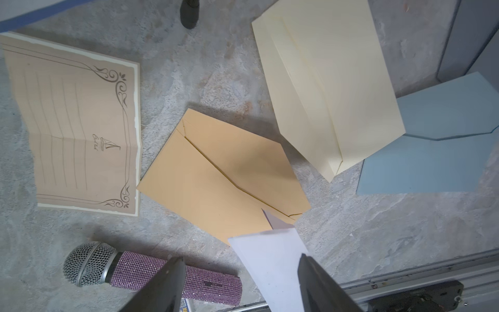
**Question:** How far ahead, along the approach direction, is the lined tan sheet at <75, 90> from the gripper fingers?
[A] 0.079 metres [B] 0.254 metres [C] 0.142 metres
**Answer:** C

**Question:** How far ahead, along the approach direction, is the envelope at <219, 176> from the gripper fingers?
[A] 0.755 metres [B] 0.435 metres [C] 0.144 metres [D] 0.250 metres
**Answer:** C

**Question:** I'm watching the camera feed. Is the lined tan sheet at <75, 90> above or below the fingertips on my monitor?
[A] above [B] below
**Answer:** A

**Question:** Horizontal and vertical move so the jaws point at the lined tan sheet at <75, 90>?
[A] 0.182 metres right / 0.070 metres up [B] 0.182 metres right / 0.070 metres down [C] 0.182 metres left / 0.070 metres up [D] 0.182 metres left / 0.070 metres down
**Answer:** C

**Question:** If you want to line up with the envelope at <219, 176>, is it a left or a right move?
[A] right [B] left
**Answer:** B

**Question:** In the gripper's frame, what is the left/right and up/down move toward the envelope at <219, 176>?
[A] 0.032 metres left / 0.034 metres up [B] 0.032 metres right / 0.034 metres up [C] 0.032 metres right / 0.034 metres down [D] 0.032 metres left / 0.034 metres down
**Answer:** D

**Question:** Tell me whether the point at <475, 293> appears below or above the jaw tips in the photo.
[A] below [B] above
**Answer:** A

